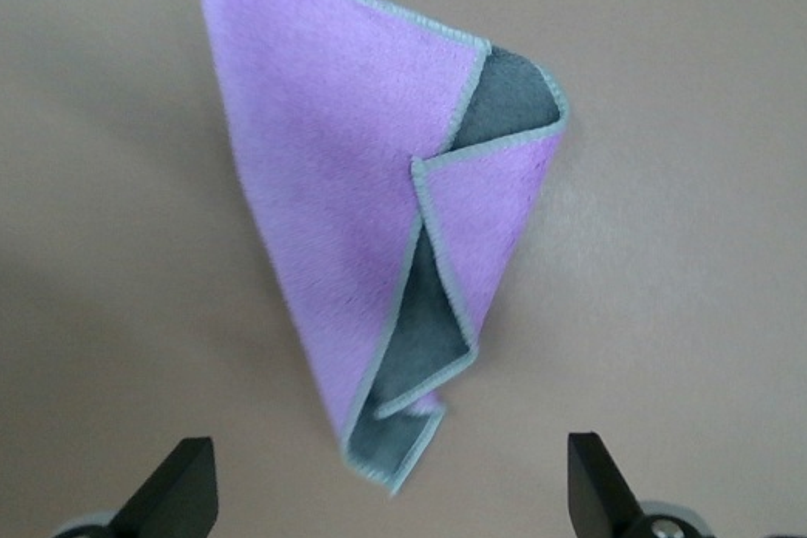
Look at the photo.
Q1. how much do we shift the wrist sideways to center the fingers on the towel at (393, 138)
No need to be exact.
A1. 6mm left

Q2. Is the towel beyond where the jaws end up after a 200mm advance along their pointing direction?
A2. No

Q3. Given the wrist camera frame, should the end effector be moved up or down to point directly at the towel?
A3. Up

